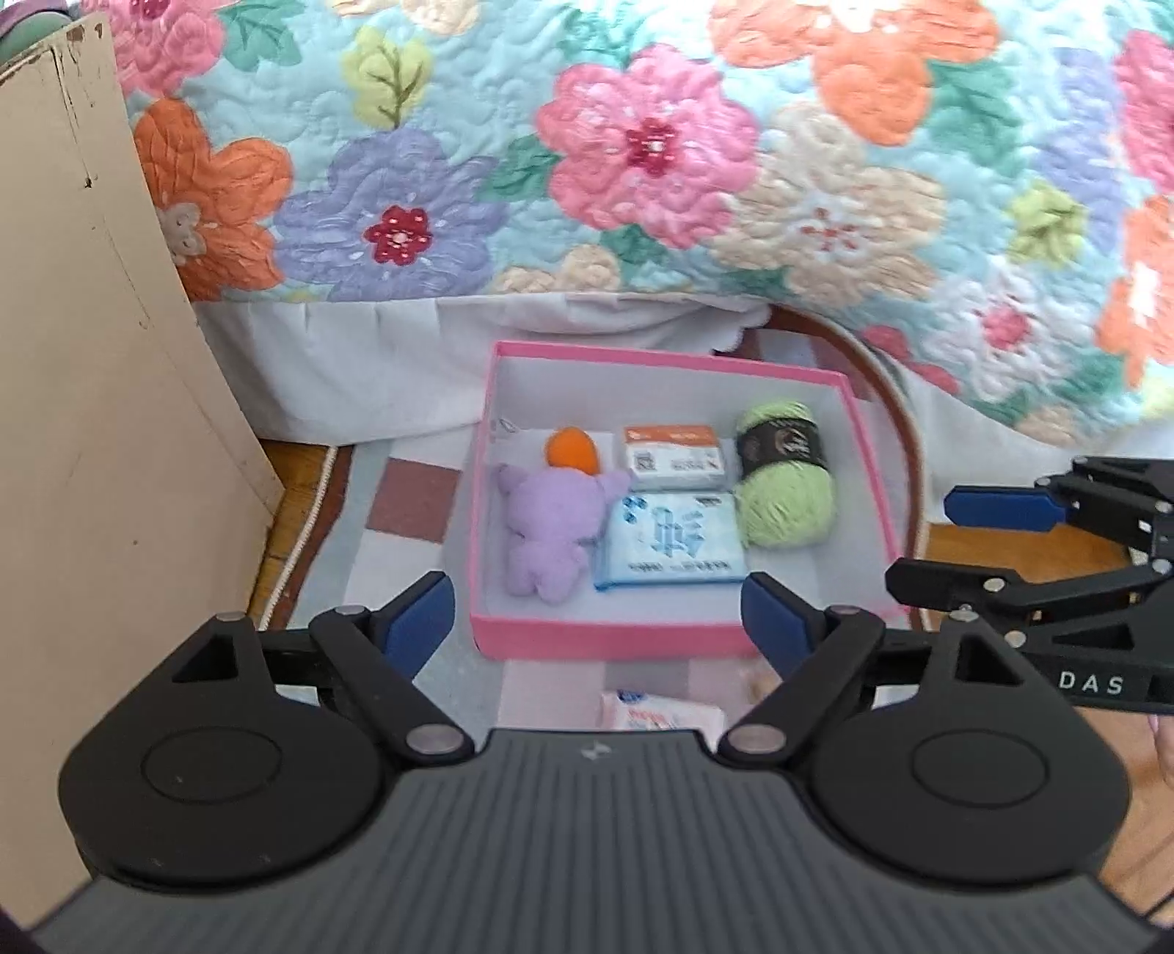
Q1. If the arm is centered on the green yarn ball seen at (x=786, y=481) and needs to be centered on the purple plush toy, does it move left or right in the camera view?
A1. left

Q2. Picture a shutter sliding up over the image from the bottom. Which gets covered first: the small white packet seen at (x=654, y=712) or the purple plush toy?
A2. the small white packet

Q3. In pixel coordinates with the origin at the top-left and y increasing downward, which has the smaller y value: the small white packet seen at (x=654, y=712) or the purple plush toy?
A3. the purple plush toy

